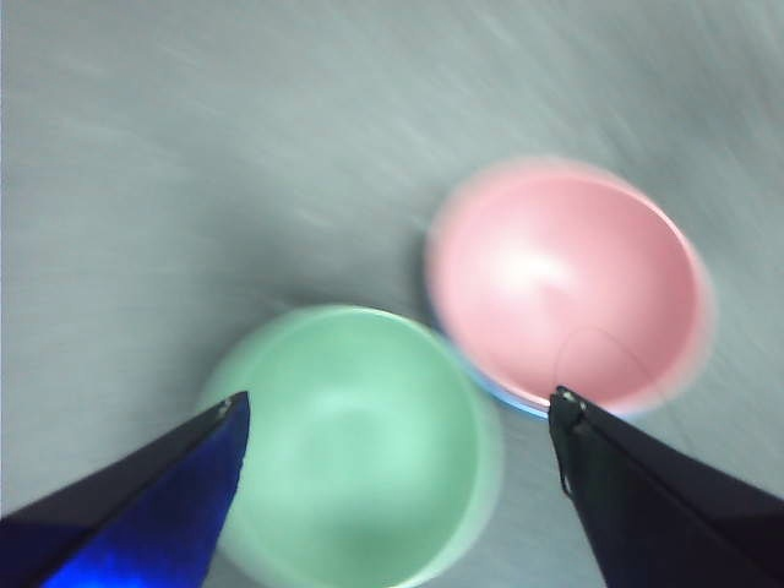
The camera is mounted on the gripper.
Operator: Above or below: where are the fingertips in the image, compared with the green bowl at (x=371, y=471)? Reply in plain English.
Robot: The fingertips appear above the green bowl at (x=371, y=471) in the image.
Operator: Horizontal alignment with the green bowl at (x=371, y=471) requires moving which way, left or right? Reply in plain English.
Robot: Left!
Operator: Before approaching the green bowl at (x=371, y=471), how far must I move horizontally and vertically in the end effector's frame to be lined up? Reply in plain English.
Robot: The gripper should go 0.019 m to the left and 0.160 m down.
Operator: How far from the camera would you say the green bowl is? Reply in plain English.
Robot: Maybe 0.358 m.
